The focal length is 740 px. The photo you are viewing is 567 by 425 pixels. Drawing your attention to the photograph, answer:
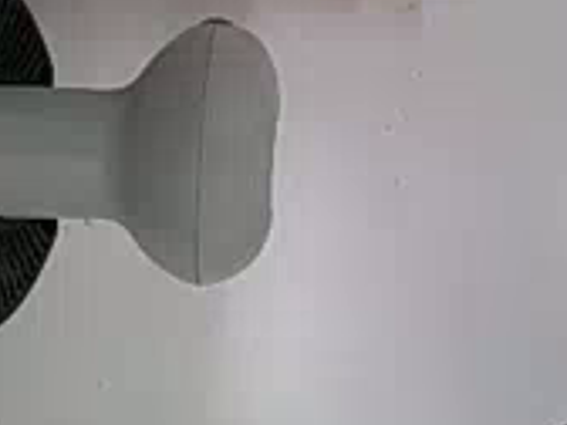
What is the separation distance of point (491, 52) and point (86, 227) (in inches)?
9.59

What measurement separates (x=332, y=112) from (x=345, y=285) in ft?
0.290

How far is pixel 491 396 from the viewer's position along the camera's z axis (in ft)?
1.515

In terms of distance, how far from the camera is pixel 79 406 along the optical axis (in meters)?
0.304

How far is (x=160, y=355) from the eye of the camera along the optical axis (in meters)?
0.321

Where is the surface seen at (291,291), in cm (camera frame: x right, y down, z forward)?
(0.4, 3.7, 35.5)

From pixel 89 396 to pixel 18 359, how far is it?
35 mm

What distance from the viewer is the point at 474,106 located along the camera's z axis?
403 millimetres

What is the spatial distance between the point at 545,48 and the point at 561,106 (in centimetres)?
4.1

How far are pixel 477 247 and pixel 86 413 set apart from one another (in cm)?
23.5

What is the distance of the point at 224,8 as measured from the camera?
0.303m

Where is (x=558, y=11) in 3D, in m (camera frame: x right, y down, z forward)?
(0.165, -0.121, 0.430)

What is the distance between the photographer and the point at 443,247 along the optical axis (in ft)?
1.346

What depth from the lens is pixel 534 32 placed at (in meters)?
0.421

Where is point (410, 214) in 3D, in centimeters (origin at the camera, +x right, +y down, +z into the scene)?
(6.7, 0.0, 39.0)

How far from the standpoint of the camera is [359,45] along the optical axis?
34.8 centimetres

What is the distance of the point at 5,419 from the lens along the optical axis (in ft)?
0.946

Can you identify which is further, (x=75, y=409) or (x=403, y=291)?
(x=403, y=291)

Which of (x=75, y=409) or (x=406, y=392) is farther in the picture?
(x=406, y=392)

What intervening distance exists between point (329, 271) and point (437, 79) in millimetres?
116
